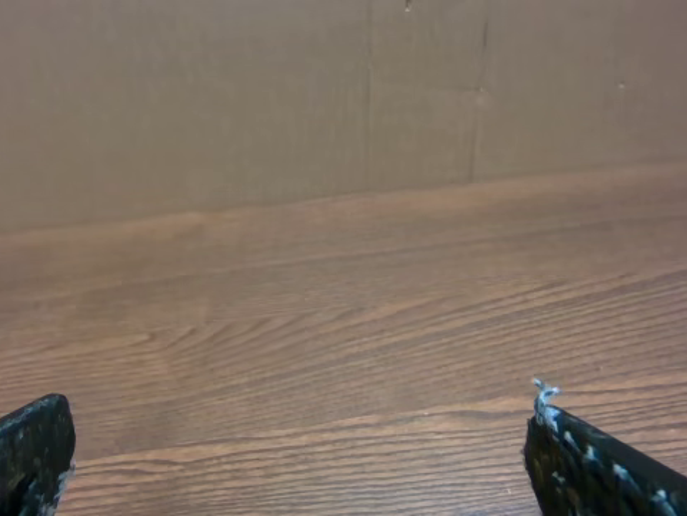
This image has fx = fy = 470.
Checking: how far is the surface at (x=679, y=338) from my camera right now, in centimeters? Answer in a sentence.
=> Seen from the camera, the surface at (x=679, y=338) lies at a depth of 36.9 cm.
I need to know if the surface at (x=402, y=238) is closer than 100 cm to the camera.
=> Yes
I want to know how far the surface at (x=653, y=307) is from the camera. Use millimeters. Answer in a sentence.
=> The distance between the lens and the surface at (x=653, y=307) is 403 mm.
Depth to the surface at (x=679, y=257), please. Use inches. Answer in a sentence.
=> The surface at (x=679, y=257) lies at roughly 18.6 in from the camera.
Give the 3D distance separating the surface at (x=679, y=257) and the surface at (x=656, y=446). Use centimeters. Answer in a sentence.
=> From the surface at (x=679, y=257) to the surface at (x=656, y=446) it is 25.8 cm.
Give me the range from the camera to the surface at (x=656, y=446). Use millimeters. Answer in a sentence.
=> The depth of the surface at (x=656, y=446) is 287 mm.
